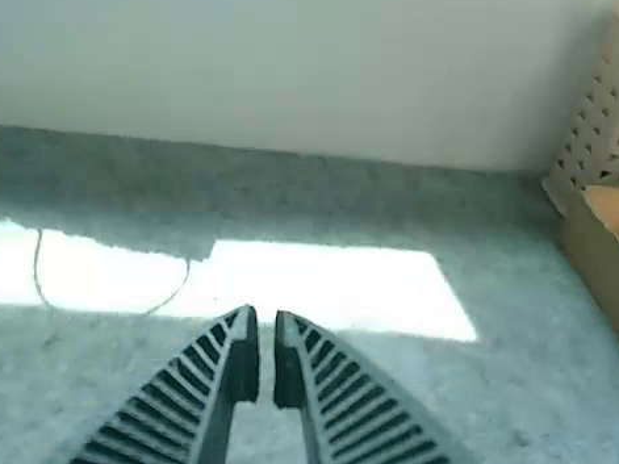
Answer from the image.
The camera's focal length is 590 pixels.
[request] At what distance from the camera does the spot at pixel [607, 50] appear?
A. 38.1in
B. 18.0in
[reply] B. 18.0in
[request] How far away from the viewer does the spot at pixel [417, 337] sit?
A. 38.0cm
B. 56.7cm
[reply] A. 38.0cm
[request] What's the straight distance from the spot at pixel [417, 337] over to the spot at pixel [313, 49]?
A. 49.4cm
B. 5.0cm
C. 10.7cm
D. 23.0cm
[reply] D. 23.0cm
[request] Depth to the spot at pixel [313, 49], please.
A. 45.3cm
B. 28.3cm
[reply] A. 45.3cm
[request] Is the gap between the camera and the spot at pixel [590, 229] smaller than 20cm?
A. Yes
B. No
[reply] B. No
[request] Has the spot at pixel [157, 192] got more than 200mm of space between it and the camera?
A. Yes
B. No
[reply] A. Yes
